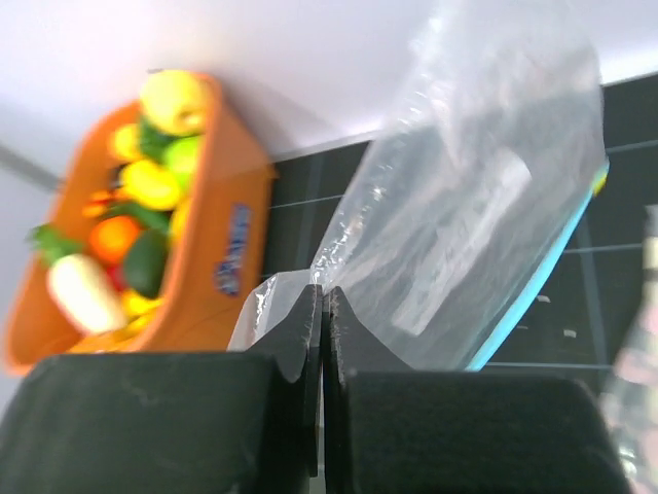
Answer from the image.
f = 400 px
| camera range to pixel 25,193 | 756 millimetres |
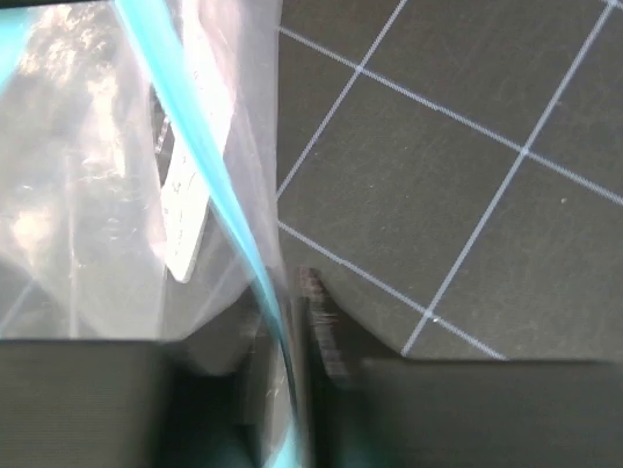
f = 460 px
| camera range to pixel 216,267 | 272 millimetres |
